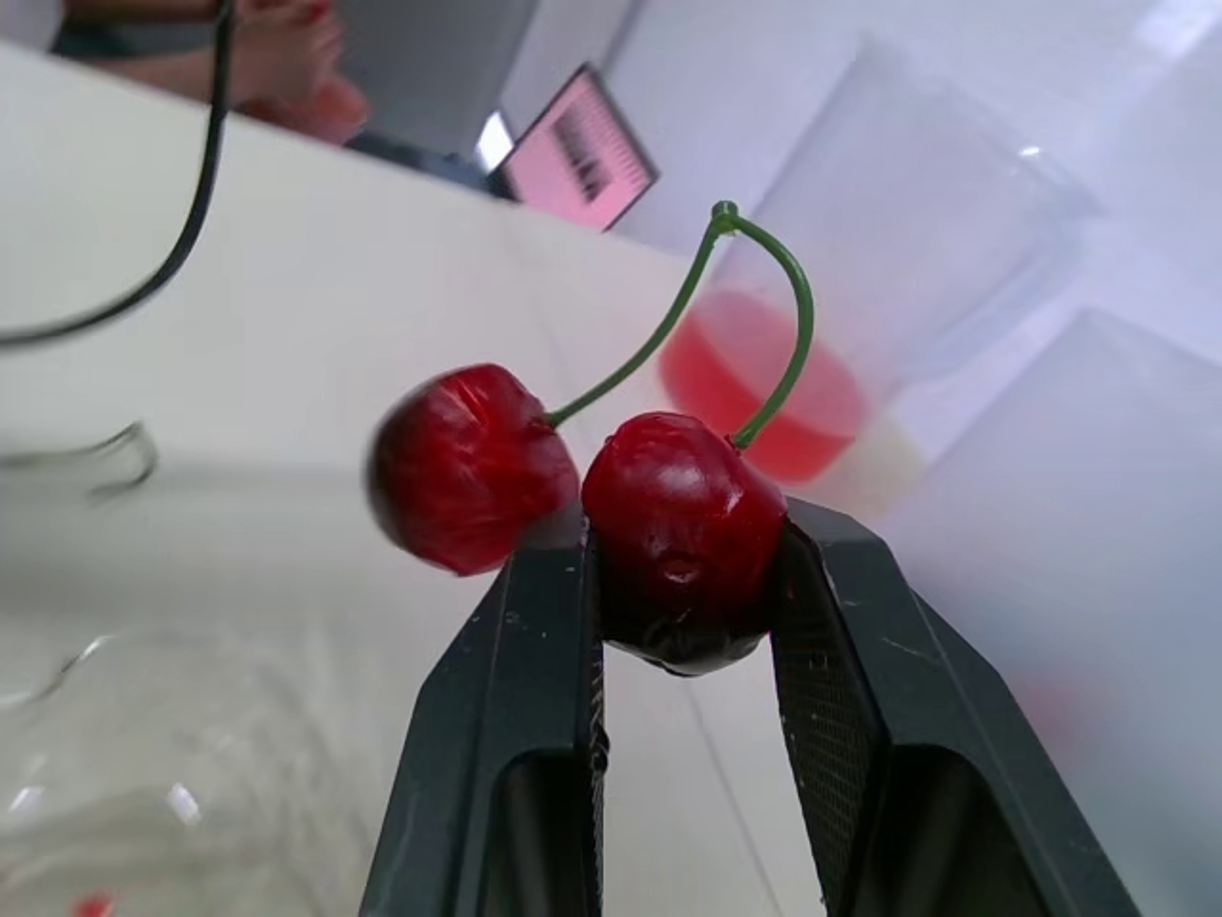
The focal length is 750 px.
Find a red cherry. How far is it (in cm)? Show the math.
Pixel: (468, 459)
Endpoints: (389, 537), (539, 404)
Size in pixels = √((539 - 389)² + (537 - 404)²) = 200 px
Physical size ≈ 2.7 cm
Depth = focal length × physical size / size in pixels = 750 × 2.7 / 200 = 10.1 cm
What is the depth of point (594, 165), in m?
0.942
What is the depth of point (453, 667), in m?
0.065
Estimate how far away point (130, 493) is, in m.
0.299
